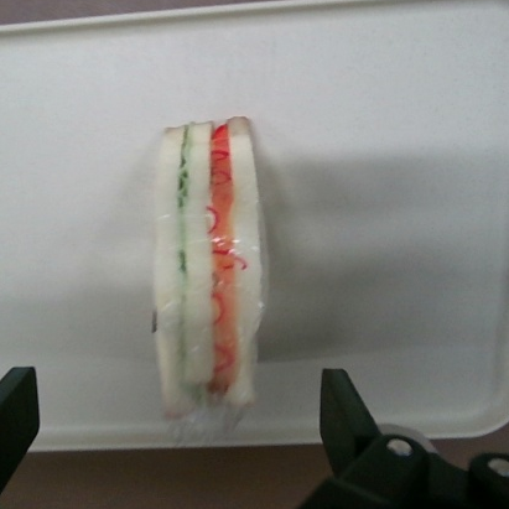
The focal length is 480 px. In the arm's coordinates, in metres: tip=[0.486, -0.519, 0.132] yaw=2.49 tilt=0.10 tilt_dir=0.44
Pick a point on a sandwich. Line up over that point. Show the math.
Sandwich: pixel (206, 270)
Going straight down, the gripper lands at: (193, 325)
Error right in the picture ≈ 0.005 m
Error up in the picture ≈ 0.023 m
Picture right, in the arm's axes = (cos(yaw), sin(yaw)) = (cos(2.49), sin(2.49)) = (-0.795, 0.606)
Picture up, in the arm's axes = (-sin(yaw), cos(yaw)) = (-0.606, -0.795)
Move = error right × picture right + error up × picture up = 0.005 × (-0.795, 0.606) + 0.023 × (-0.606, -0.795) = (-0.018, -0.015) m
New position = tip + move = (0.486, -0.519) + (-0.018, -0.015) = (0.468, -0.534) m
Length of the move = √((-0.018)² + (-0.015)²) = 0.023 m
Lined up before the move (within 0.02 m)? 0.023 ≥ 0.02, so no
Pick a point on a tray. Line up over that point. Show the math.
Tray: pixel (6, 165)
Going straight down, the gripper lands at: (193, 325)
Error right in the picture ≈ -0.116 m
Error up in the picture ≈ 0.053 m
Picture right, in the arm's axes = (cos(yaw), sin(yaw)) = (cos(2.49), sin(2.49)) = (-0.795, 0.606)
Picture up, in the arm's axes = (-sin(yaw), cos(yaw)) = (-0.606, -0.795)
Move = error right × picture right + error up × picture up = -0.116 × (-0.795, 0.606) + 0.053 × (-0.606, -0.795) = (0.060, -0.112) m
New position = tip + move = (0.486, -0.519) + (0.060, -0.112) = (0.546, -0.631) m
Length of the move = √(0.060² + (-0.112)²) = 0.127 m
Lined up before the move (within 0.02 m)? 0.127 ≥ 0.02, so no
